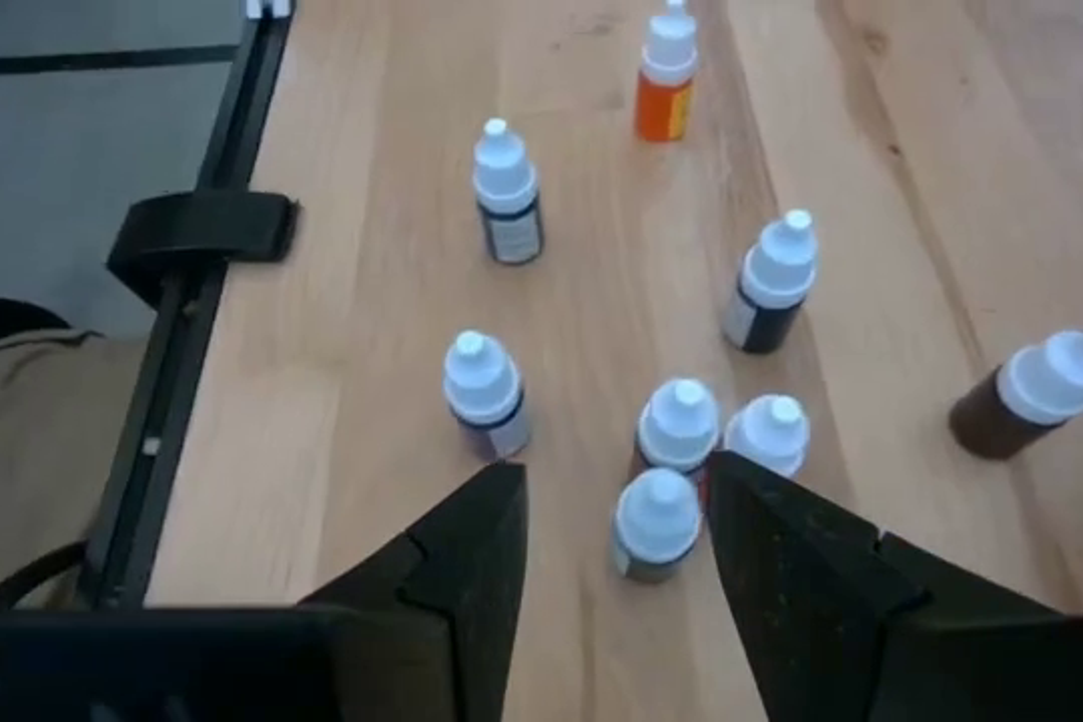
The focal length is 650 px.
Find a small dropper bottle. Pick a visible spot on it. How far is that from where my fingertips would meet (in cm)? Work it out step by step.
Where the fingertips would meet: at (620, 474), depth ≈ 10.9 cm
Small dropper bottle: at (1037, 392), depth ≈ 14.6 cm
Ahead = object depth - fingertip depth = 14.6 - 10.9 = 3.7 cm
Right of the fingertips ≈ 9.9 cm
Down from the fingertips ≈ -1.2 cm
Straight-line distance = √(ahead² + right² + down²) = √(3.7² + 9.9² + (-1.2)²) = 10.6 cm
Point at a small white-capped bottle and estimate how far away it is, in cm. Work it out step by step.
Position in the image: (779, 269)
Edges: (743, 265), (804, 295)
Apparent size = √((804 - 743)² + (295 - 265)²) = 68 px
True size ≈ 1.7 cm
Depth = focal length × true size / apparent size = 650 × 1.7 / 68 = 16.2 cm
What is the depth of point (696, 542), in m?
0.166
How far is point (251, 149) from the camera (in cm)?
24.3
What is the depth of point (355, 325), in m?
0.203
